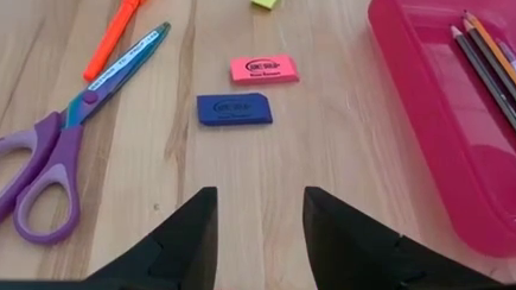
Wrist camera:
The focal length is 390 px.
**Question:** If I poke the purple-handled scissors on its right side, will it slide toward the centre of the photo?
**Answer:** no

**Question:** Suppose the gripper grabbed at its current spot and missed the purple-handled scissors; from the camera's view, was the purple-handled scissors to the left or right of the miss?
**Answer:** left

